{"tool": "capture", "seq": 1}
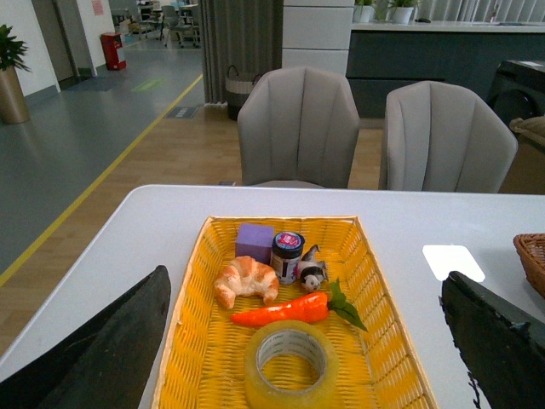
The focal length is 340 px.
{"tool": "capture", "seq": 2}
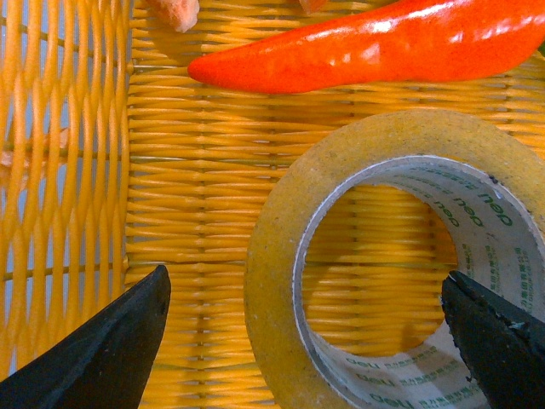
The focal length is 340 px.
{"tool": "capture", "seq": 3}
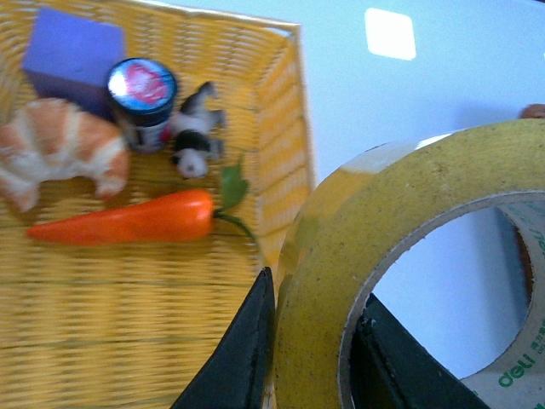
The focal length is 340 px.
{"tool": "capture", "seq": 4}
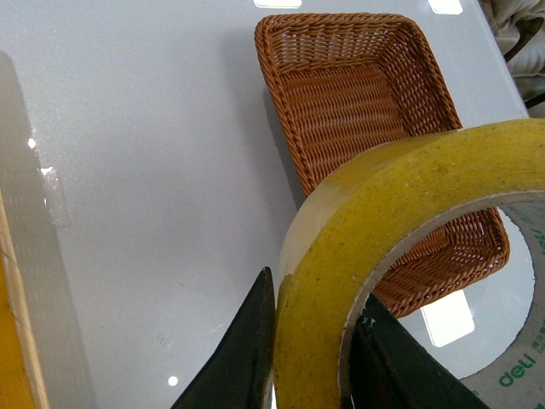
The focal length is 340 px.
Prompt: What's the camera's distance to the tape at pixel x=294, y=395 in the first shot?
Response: Roughly 0.351 metres.

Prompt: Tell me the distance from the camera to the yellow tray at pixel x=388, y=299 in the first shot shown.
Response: 0.453 metres.

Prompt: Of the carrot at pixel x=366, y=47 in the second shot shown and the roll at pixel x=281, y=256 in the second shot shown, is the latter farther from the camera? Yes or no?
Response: no

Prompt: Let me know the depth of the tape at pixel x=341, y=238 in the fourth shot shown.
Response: It's about 0.073 metres away.

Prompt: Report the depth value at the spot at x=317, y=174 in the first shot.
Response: Its depth is about 1.370 metres.

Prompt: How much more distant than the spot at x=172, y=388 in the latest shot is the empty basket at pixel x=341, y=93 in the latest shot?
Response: Approximately 0.142 metres.

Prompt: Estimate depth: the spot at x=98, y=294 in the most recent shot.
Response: 0.303 metres from the camera.

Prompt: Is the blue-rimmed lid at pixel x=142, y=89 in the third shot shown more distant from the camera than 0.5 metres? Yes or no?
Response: no

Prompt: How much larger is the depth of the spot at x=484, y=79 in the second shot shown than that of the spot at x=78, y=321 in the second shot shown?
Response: Roughly 0.031 metres.

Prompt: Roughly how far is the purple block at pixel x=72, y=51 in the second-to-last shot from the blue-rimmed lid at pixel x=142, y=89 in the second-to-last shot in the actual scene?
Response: About 0.066 metres apart.

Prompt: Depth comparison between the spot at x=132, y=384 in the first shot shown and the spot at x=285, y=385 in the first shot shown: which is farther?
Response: The spot at x=285, y=385 in the first shot shown is farther.

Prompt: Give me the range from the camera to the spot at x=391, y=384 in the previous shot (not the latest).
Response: I'd say 0.064 metres.

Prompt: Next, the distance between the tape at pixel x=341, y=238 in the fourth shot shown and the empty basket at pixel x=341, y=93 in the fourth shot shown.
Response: My estimate is 0.409 metres.

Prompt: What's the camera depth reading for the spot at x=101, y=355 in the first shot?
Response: Roughly 0.067 metres from the viewpoint.

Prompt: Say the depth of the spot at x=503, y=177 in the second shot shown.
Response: Close to 0.103 metres.

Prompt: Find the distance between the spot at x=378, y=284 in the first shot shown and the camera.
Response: I'd estimate 0.485 metres.

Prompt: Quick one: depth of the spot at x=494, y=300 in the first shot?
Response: Estimated at 0.083 metres.

